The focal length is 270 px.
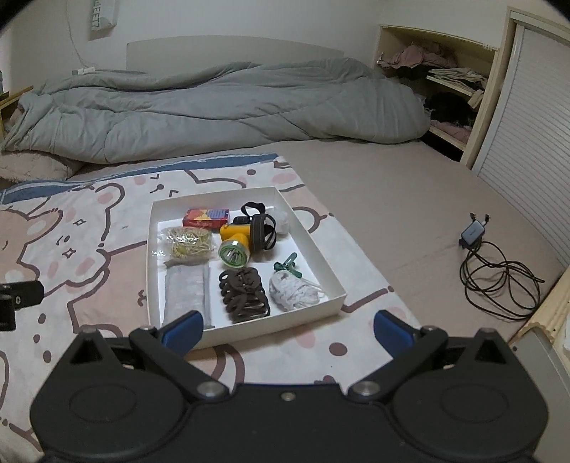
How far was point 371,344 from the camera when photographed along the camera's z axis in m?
0.355

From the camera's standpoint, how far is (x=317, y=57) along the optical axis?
1.205 m

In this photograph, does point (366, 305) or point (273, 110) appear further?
point (273, 110)

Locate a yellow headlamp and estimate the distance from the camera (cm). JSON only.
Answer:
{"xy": [246, 236], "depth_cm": 44.8}

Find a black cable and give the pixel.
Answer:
[495,263]

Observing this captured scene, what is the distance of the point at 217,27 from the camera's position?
3.052 feet

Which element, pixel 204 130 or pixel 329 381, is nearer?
pixel 329 381

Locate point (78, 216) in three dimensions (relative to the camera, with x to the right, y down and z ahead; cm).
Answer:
(-51.2, -7.8, 48.9)

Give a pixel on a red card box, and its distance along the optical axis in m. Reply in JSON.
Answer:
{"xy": [205, 217], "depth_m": 0.497}

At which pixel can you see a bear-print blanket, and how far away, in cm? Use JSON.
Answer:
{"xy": [71, 256], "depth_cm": 40.5}

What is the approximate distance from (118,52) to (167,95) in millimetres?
513

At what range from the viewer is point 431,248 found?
578 mm

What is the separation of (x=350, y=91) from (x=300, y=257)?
3.077 feet

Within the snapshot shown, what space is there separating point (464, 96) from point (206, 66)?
1390 mm

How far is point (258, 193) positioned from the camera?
0.575 metres

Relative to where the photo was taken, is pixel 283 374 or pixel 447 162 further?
pixel 447 162

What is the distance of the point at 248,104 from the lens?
0.830 meters

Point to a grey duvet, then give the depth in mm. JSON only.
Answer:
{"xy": [214, 103], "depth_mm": 800}

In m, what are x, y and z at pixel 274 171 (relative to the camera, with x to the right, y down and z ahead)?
(-0.043, -0.207, 0.701)

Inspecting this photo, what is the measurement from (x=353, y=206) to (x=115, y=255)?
55.9cm

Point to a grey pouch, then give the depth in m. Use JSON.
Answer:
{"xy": [187, 291], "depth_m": 0.369}

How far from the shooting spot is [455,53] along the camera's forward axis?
1.051 metres

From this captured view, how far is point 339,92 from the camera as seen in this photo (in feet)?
3.329
